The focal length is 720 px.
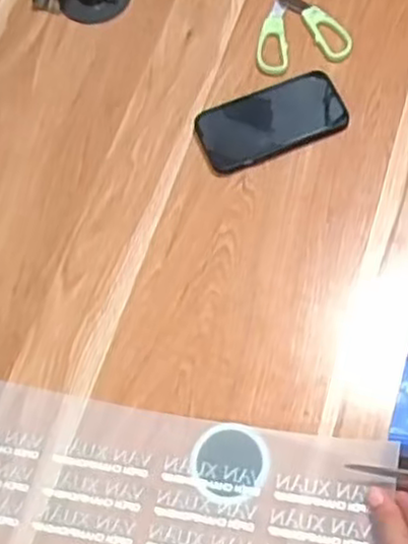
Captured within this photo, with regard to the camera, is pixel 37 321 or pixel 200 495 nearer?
pixel 200 495

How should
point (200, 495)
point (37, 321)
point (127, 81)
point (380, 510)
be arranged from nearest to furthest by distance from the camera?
point (380, 510)
point (200, 495)
point (37, 321)
point (127, 81)

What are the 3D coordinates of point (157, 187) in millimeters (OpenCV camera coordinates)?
(-44, -85, 738)

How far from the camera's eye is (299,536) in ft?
1.894

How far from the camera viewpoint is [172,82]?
0.778 metres

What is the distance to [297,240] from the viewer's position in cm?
69.3

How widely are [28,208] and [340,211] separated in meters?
0.309

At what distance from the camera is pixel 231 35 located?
0.795 metres

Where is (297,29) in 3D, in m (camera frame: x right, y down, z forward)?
(0.105, -0.267, 0.787)

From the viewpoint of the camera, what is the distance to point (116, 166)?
29.67 inches

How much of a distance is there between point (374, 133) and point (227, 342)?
268 millimetres

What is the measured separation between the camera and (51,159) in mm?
763

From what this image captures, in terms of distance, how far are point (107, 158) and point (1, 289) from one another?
168mm

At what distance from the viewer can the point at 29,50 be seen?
82.8cm

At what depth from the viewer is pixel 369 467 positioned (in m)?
0.555

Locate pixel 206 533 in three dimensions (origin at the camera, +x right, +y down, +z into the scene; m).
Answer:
(0.003, 0.216, 0.597)

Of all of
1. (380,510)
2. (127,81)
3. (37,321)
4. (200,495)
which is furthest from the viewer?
(127,81)

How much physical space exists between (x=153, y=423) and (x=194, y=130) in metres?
0.302

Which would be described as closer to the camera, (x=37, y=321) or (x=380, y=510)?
(x=380, y=510)

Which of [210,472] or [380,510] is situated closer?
[380,510]

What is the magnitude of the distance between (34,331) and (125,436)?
0.137 m

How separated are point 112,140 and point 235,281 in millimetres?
208

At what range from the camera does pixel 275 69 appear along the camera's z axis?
0.767 m
